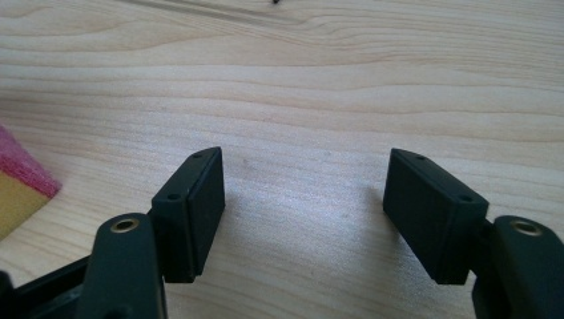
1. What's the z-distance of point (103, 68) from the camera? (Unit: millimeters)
~140mm
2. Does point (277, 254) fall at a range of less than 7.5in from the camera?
yes
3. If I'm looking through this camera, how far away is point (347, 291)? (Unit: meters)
~0.09m
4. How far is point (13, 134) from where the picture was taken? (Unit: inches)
~5in
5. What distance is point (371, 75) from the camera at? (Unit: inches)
~5in
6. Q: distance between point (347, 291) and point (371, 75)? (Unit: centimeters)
~10cm
